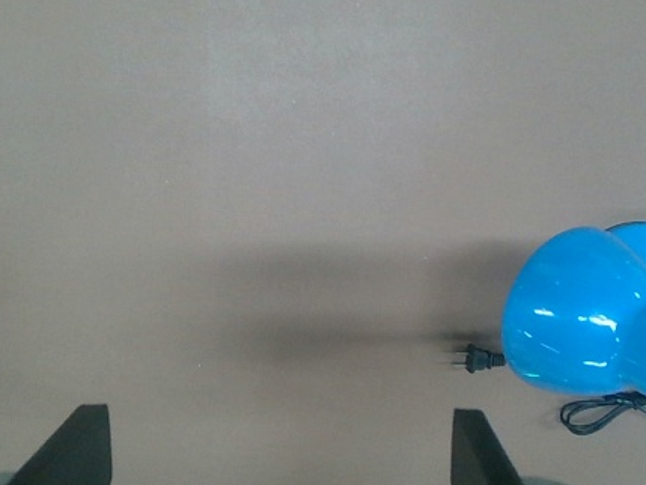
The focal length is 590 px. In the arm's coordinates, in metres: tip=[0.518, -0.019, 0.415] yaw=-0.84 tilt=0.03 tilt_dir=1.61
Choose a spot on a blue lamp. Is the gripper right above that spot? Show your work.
Blue lamp: pixel (624, 321)
Going straight down, the gripper lands at: (322, 230)
Gap right in the picture ≈ 0.180 m
Gap up in the picture ≈ -0.023 m
Picture right, in the arm's axes = (cos(yaw), sin(yaw)) = (cos(-0.84), sin(-0.84)) = (0.667, -0.745)
Picture up, in the arm's axes = (-sin(yaw), cos(yaw)) = (0.745, 0.667)
Move = gap right · picture right + gap up · picture up = 0.180 · (0.667, -0.745) + (-0.023) · (0.745, 0.667) = (0.103, -0.149) m
New position = tip + move = (0.518, -0.019) + (0.103, -0.149) = (0.621, -0.168) m
Length of the move = √(0.103² + (-0.149)²) = 0.181 m
Lined up (within 0.02 m)? 0.181 ≥ 0.02, so no
